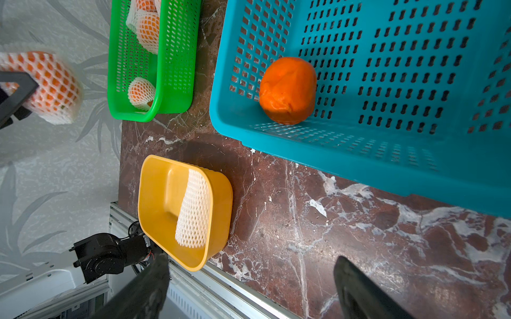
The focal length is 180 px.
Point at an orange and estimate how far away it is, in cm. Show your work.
Location: (288, 82)
Opposite edges: (260, 88), (315, 93)
Size in the image = √((315 − 260)² + (93 − 88)²) = 55 px
Actual size ≈ 6.4 cm
Distance from the camera = focal length × actual size / size in the image = 180 × 6.4 / 55 = 20.9 cm
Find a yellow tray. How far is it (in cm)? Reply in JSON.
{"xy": [164, 174], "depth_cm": 43.6}
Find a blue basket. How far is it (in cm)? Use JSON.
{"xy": [407, 129], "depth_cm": 19.1}
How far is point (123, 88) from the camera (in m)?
0.473
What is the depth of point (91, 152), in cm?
63.8
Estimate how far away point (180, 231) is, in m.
0.338
